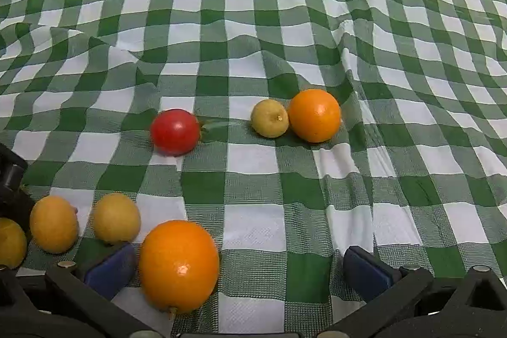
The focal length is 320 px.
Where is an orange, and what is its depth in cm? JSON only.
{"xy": [178, 254], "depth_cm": 12.0}
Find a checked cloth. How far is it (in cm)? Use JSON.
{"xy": [69, 14], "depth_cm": 32.3}
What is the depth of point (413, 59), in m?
0.30
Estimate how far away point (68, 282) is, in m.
0.08
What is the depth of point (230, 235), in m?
0.16
